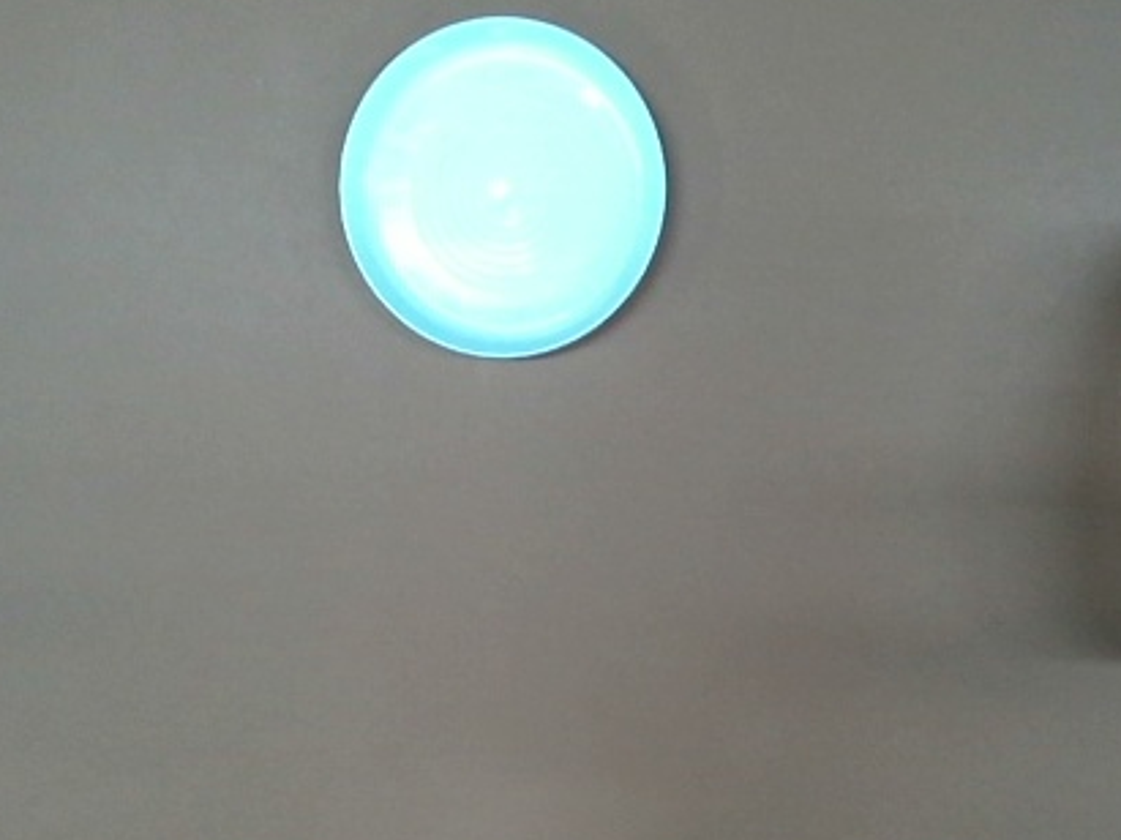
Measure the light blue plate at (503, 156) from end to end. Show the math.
Real span ≈ 18.4 cm
Opposite edges: (503, 17), (503, 355)
Apparent span = 355 − 17 = 338 px
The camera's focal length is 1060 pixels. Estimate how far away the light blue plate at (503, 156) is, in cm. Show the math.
Depth = focal length × real span ÷ apparent span = 1060 × 18.4 ÷ 338 = 57.7 cm
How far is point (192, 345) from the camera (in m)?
0.637
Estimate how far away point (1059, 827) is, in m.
0.660
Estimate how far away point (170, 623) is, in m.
0.671
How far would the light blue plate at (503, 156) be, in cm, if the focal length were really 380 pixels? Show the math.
Depth = focal length × real span ÷ apparent span = 380 × 18.4 ÷ 338 = 20.7 cm
